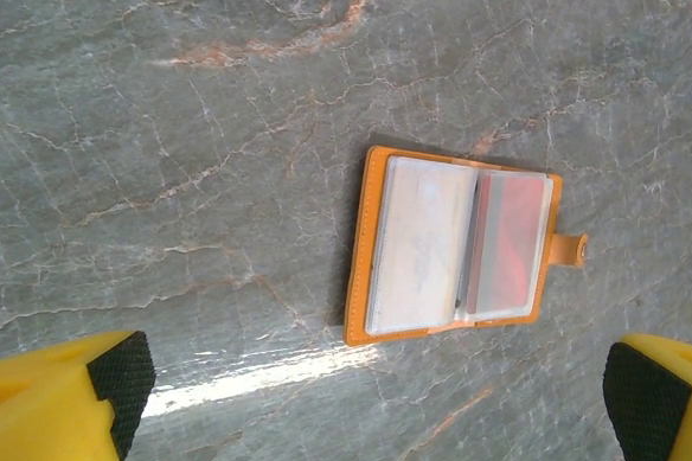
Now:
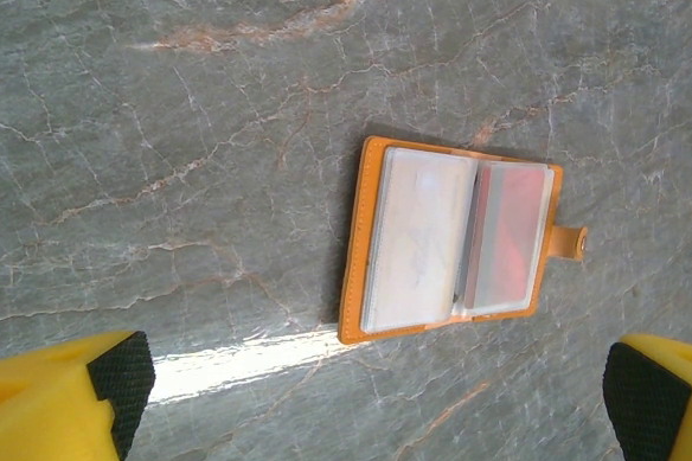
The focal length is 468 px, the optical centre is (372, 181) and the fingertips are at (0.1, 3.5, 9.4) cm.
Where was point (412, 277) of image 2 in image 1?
[415, 282]
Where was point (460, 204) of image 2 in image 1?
[461, 211]
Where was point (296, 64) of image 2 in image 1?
[304, 78]
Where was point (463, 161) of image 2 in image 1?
[464, 170]
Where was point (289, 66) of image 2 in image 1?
[297, 80]
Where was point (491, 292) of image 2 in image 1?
[492, 297]
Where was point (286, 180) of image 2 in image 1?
[293, 187]
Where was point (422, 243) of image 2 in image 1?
[424, 249]
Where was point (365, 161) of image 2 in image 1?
[369, 170]
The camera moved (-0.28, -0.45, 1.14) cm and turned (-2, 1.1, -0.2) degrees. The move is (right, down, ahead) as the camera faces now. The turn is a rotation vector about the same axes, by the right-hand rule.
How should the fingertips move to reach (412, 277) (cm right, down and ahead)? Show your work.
Same point in image 1: (415, 282)
Lens distortion: small
Without the rotation = (415, 282) rotated by (2, -1.1, 0.2) degrees = (405, 265)
Shift in y = 265 - 277 = -12 px
Pixels from centre = 265 - 181 = 84 px
Depth = (focal length * move down - pixels from centre * move ahead) / shift = (468 * (-0.45) - 84 * 1.14) / (-12) = (-210.6 - 95.76) / (-12) = -306.36 / (-12) = 25.5 cm
Right of the camera = (x - centre x) * depth / focal length = (412 - 372) * 25.5 / 468 = 2.2 cm
Down from the camera = (y - centre y) * depth / focal length = (277 - 181) * 25.5 / 468 = 5.2 cm
Offset = (right, down, depth) - fingertips = (2.2, 5.2, 25.5) - (0.1, 3.5, 9.4) = (2.1, 1.7, 16.1) cm
Would closing now pinch that exact spot? no
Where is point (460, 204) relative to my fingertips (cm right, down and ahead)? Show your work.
Same point in image 1: (461, 211)
Lens distortion: small
Without the rotation = (461, 211) rotated by (2, -1.1, 0.2) degrees = (452, 195)
Shift in y = 195 - 204 = -9 px, too small to triangulate
Depth by eye: about 26.1 cm
Right of the camera = (x - centre x) * depth / focal length = (460 - 372) * 26.1 / 468 = 4.9 cm
Down from the camera = (y - centre y) * depth / focal length = (204 - 181) * 26.1 / 468 = 1.3 cm
Offset = (right, down, depth) - fingertips = (4.9, 1.3, 26.1) - (0.1, 3.5, 9.4) = (4.8, -2.2, 16.7) cm
Would closing now pinch that exact spot? no
